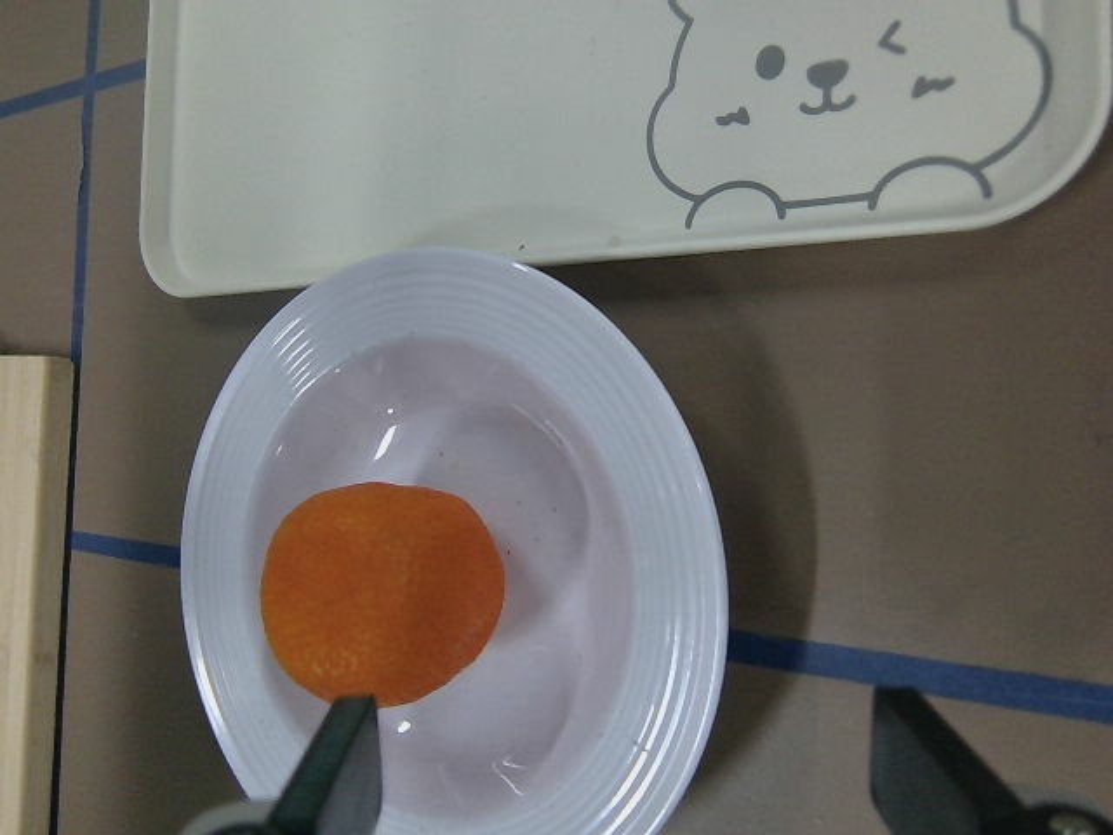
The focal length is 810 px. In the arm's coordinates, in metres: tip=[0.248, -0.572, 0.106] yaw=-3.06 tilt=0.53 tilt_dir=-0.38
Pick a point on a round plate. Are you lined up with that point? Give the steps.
Round plate: pixel (446, 369)
Spot straight below the gripper: (721, 652)
Gap right in the image ≈ -0.096 m
Gap up in the image ≈ 0.089 m
Image right, in the arm's axes = (cos(yaw), sin(yaw)) = (cos(-3.06), sin(-3.06)) = (-0.997, -0.082)
Image up, in the arm's axes = (-sin(yaw), cos(yaw)) = (0.082, -0.997)
Move = gap right × image right + gap up × image up = -0.096 × (-0.997, -0.082) + 0.089 × (0.082, -0.997) = (0.103, -0.081) m
New position = tip + move = (0.248, -0.572) + (0.103, -0.081) = (0.351, -0.653) m
Distance to move = √(0.103² + (-0.081)²) = 0.131 m
Lined up (within 0.02 m)? 0.131 ≥ 0.02, so no
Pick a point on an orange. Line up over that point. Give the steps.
Orange: pixel (385, 581)
Spot straight below the gripper: (721, 652)
Gap right in the image ≈ -0.086 m
Gap up in the image ≈ 0.020 m
Image right, in the arm's axes = (cos(yaw), sin(yaw)) = (cos(-3.06), sin(-3.06)) = (-0.997, -0.082)
Image up, in the arm's axes = (-sin(yaw), cos(yaw)) = (0.082, -0.997)
Move = gap right × image right + gap up × image up = -0.086 × (-0.997, -0.082) + 0.020 × (0.082, -0.997) = (0.087, -0.013) m
New position = tip + move = (0.248, -0.572) + (0.087, -0.013) = (0.335, -0.585) m
Distance to move = √(0.087² + (-0.013)²) = 0.088 m
Lined up to begin with (within 0.02 m)? 0.088 ≥ 0.02, so no
